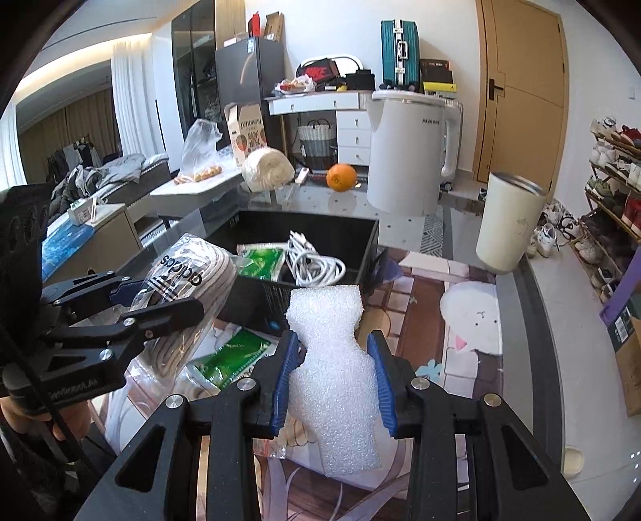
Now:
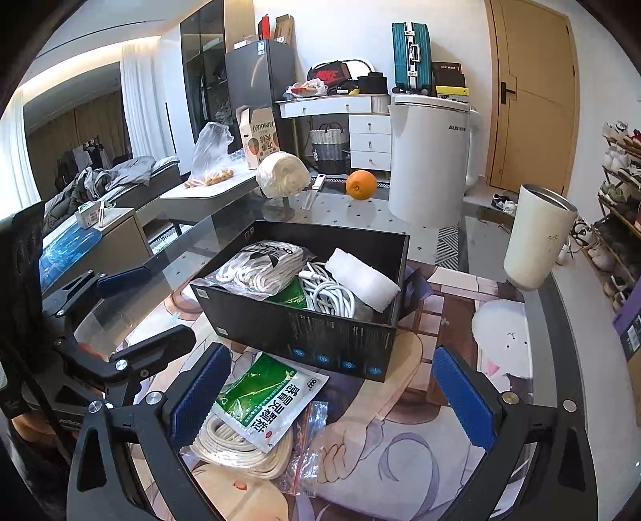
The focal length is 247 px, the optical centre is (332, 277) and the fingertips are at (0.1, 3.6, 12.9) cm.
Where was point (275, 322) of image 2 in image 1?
[252, 296]
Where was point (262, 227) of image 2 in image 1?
[245, 215]
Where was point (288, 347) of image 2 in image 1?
[265, 320]
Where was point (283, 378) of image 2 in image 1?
[258, 349]
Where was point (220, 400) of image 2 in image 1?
[201, 368]
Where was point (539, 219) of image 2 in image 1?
[507, 204]
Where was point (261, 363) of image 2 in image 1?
[240, 336]
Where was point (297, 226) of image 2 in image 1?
[276, 214]
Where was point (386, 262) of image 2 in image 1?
[357, 245]
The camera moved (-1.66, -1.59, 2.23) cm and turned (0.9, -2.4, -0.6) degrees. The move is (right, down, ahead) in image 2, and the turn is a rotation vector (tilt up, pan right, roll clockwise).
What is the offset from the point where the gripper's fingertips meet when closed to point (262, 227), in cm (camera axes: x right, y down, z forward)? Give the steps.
In image 1: (245, 215)
Lens distortion: small
Corrected for the turn = (245, 215) rotated by (-0.9, 2.4, 0.6) degrees = (257, 219)
Parallax in y = 219 - 227 = -8 px, too small to triangulate
Depth by eye ~ 27.5 cm
Right of the camera ~ -8.2 cm
Down from the camera ~ -5.9 cm
Offset = (right, down, depth) - fingertips = (-8.2, -5.9, 27.5) - (0.1, 3.6, 12.9) = (-8.3, -9.5, 14.6) cm
Between the fingers? no
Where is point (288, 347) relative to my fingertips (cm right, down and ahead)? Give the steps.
In image 1: (265, 320)
Lens distortion: small
Corrected for the turn = (265, 320) rotated by (-0.9, 2.4, 0.6) degrees = (275, 323)
Parallax in y = 323 - 347 = -24 px
Pixels from centre = 323 - 277 = 46 px
Depth = (focal length * move down - pixels from centre * move ahead) / parallax = (247 * (-1.59) - 46 * 2.23) / (-24) = (-392.73 - 102.58) / (-24) = -495.31 / (-24) = 20.6 cm
Right of the camera ~ -3.9 cm
Down from the camera ~ 6.1 cm
Offset = (right, down, depth) - fingertips = (-3.9, 6.1, 20.6) - (0.1, 3.6, 12.9) = (-4.0, 2.5, 7.7) cm
Between the fingers? no
